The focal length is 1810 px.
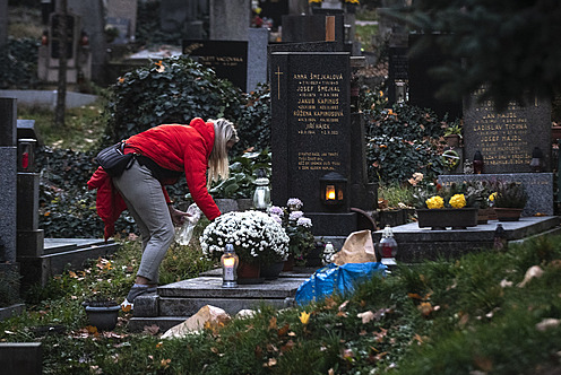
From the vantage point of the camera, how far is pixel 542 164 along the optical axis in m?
21.5

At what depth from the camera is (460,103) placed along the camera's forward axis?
32470 millimetres

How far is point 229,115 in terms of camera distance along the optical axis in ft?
99.9

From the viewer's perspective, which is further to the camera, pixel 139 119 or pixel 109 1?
pixel 109 1

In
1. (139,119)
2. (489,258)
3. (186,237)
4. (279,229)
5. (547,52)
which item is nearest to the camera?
(547,52)

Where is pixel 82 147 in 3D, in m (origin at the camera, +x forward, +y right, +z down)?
(36.01, -3.96, -0.80)

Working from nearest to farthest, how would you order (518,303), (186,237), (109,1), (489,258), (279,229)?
(518,303)
(489,258)
(279,229)
(186,237)
(109,1)

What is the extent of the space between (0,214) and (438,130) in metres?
14.3

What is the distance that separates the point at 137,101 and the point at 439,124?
17.8ft

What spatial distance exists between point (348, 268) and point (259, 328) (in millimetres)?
2035

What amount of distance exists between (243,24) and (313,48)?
23.6 metres

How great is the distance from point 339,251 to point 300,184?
2.92 metres

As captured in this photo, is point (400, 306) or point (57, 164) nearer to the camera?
point (400, 306)

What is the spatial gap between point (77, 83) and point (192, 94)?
1819 centimetres

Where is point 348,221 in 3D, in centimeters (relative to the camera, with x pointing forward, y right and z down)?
(2099, 79, 40)

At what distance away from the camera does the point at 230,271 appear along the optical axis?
15856 millimetres

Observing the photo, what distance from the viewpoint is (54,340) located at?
14527 mm

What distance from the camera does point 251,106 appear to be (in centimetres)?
3108

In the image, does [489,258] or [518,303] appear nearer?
[518,303]

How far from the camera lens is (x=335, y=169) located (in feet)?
70.3

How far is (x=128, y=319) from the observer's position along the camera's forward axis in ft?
53.3

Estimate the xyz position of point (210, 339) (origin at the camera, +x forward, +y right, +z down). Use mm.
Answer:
(13242, -509, 1114)

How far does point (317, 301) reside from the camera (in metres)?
13.6
